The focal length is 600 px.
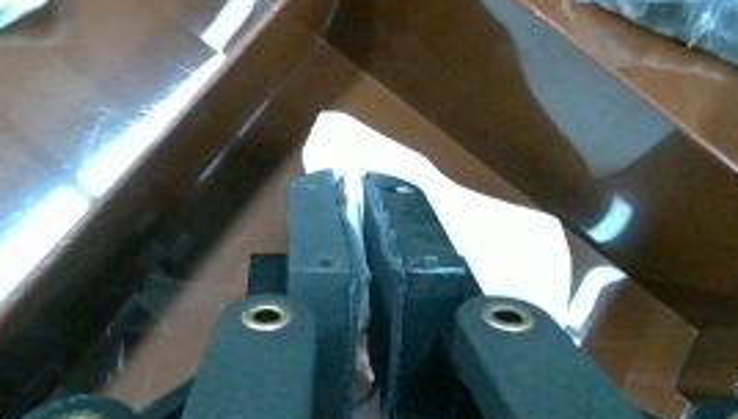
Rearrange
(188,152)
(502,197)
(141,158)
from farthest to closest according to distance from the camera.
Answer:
(502,197) → (188,152) → (141,158)

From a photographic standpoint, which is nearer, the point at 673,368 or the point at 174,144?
the point at 174,144

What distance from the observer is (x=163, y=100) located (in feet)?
0.428

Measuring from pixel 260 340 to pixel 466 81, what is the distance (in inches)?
3.20

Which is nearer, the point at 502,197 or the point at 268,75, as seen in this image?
the point at 268,75

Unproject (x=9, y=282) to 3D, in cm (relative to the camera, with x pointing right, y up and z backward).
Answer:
(-7.3, -1.5, -11.4)

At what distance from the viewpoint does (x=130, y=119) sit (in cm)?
12.7

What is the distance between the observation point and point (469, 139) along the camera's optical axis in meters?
0.145

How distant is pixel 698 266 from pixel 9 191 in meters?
0.147

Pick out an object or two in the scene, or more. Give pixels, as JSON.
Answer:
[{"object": "white sachet", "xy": [486, 221]}]

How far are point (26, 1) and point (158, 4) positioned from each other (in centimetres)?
2.9

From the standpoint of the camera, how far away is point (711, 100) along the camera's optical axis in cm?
17.4

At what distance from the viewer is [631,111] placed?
4.36 inches

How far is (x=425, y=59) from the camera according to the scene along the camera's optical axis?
13.0cm

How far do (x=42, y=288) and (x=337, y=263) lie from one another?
41 mm

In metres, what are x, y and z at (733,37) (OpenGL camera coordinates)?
(0.095, 0.046, -0.168)

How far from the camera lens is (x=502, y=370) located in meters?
0.064

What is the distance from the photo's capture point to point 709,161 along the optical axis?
0.363ft
